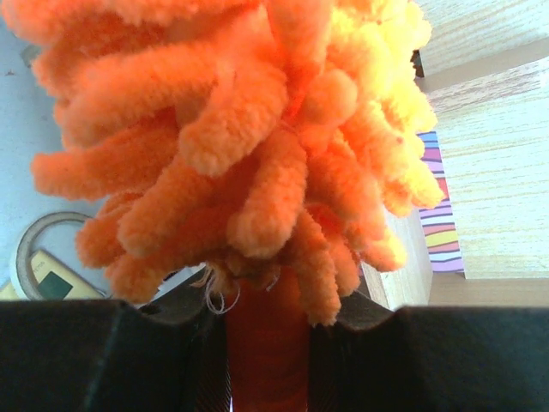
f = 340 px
Looking at this photo, what's the depth of the spot at pixel (x=258, y=148)? I need it in meters. Just the number. 0.068
What depth would a depth sensor at the camera report for the spot at pixel (x=241, y=278)? I need it in meters. Just the number. 0.085
I need to know if the spot at pixel (x=147, y=77) is closer than 0.04 metres to the camera. Answer yes or no. No
how far away is the spot at pixel (x=218, y=187) from the camera in this shot
I need it in meters. Just the number. 0.070
For this image, is the spot at pixel (x=16, y=71) less than 0.2 metres away from the camera? Answer yes or no. No
Looking at this photo, what's the depth of the spot at pixel (x=476, y=196)? I need it in meters. Just the number. 0.285
What's the camera's distance to the spot at pixel (x=467, y=25)? I need it in meters. Just the number. 0.243
